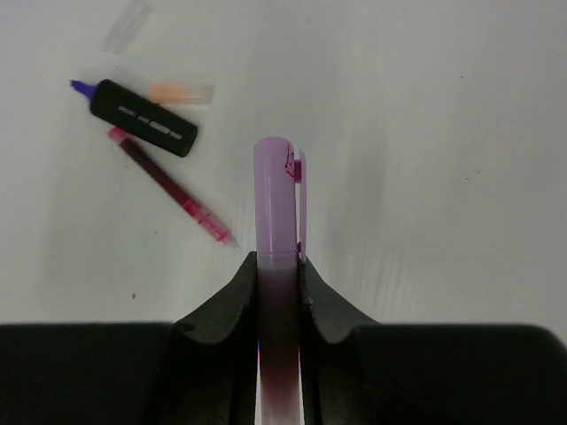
> How far are the point at x=196, y=158 and the point at x=427, y=151 from each other?
(A) 64cm
(B) 15cm
(C) 31cm
B
> hey which is further back, the point at x=563, y=134 or the point at x=158, y=45
(A) the point at x=563, y=134
(B) the point at x=158, y=45
B
> How far back from the lens is the point at x=302, y=127?
(A) 23cm
(B) 52cm
(C) 34cm
A
> Range to the point at x=524, y=194?
(A) 13cm
(B) 21cm
B
> Depth of the point at x=427, y=151 from the viewer?
(A) 22cm
(B) 36cm
A
> Tell me how far into the scene the point at x=378, y=36 sits, measured from the camera.
(A) 22cm
(B) 90cm
(C) 180cm
(D) 45cm
A
> In the actual world, the point at x=563, y=134 is how far from the point at x=302, y=127?
(A) 16cm
(B) 29cm
(C) 52cm
(D) 93cm
A
